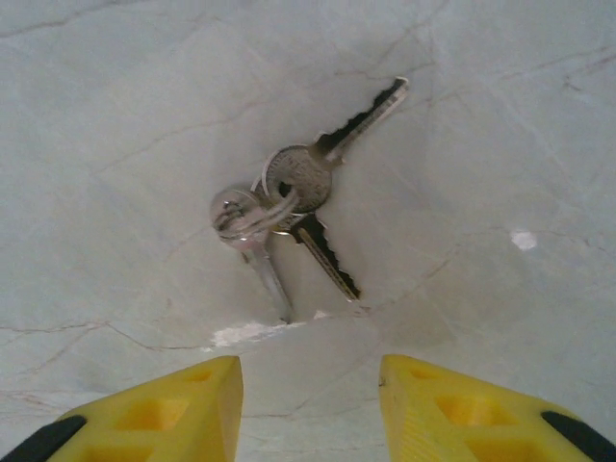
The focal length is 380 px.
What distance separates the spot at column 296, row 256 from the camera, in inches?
3.8 in
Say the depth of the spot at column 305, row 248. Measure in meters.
0.096 m
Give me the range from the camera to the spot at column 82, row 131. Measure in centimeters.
9.5 cm
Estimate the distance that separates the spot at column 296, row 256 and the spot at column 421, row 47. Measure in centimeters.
5.5 cm
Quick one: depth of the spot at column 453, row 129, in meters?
0.082 m
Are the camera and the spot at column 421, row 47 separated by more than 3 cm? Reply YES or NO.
YES
